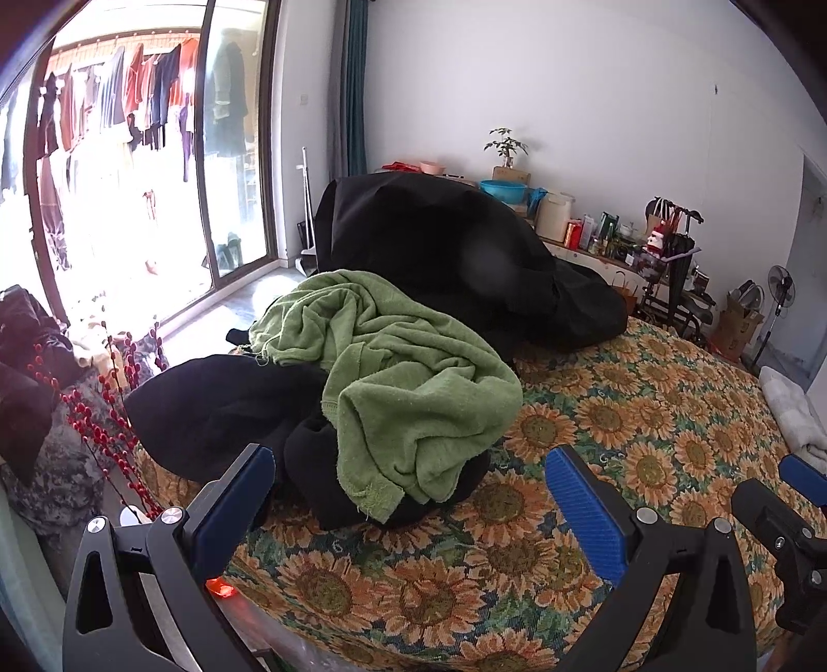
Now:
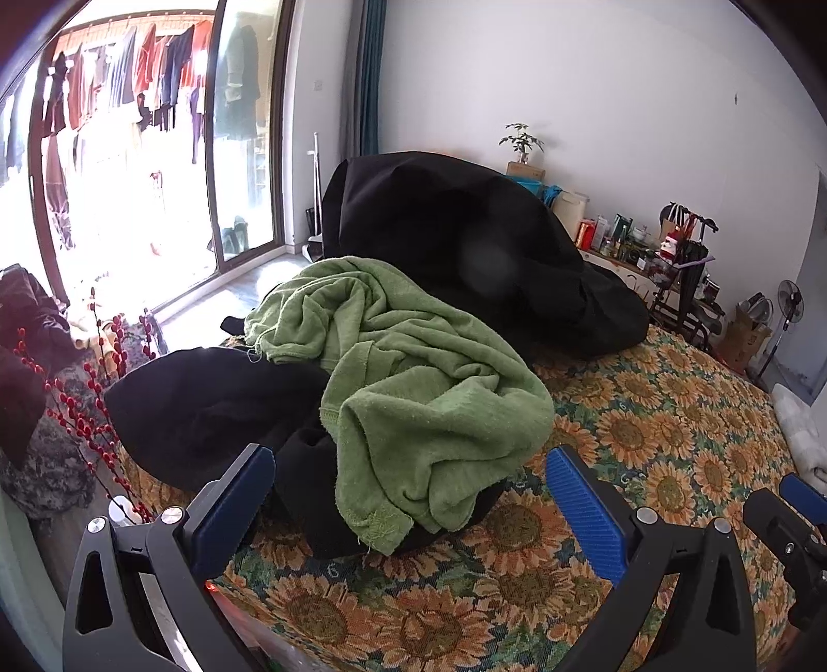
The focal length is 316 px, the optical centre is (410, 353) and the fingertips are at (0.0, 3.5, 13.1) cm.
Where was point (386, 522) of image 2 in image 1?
[381, 493]
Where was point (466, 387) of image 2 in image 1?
[444, 375]
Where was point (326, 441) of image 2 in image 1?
[328, 427]
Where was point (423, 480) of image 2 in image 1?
[410, 455]
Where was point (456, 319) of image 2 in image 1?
[437, 320]
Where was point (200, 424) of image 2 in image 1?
[214, 423]
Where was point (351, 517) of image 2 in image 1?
[351, 489]
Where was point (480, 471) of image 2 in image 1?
[459, 446]
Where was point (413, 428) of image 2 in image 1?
[400, 411]
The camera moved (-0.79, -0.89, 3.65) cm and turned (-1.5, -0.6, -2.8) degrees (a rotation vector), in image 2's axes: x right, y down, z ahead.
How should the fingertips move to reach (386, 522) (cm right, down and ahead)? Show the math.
Same point in image 1: (381, 493)
Lens distortion: too large to triangulate
Depth ≈ 15.6 cm
Right of the camera ≈ -1.3 cm
Down from the camera ≈ 9.3 cm
Offset = (right, down, depth) - fingertips = (-1.3, 9.3, 15.6) - (0.0, 3.5, 13.1) = (-1.3, 5.8, 2.5) cm
If I closed now, would that point be between the fingertips? no
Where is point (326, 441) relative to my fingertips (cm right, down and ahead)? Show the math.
Same point in image 1: (328, 427)
Lens distortion: small
Corrected for the turn = (328, 427) rotated by (1.5, 0.6, 2.8) degrees = (329, 414)
Shift in y = 414 - 441 = -27 px
Pixels from centre = 414 - 353 = 61 px
Depth = (focal length * move down - pixels from centre * move ahead) / shift = (316 * (-0.89) - 61 * 3.65) / (-27) = (-281.24 - 222.65) / (-27) = -503.89 / (-27) = 18.7 cm
Right of the camera ≈ -5.2 cm
Down from the camera ≈ 5.5 cm
Offset = (right, down, depth) - fingertips = (-5.2, 5.5, 18.7) - (0.0, 3.5, 13.1) = (-5.2, 2.0, 5.6) cm
If I closed now, would that point be between the fingertips? no
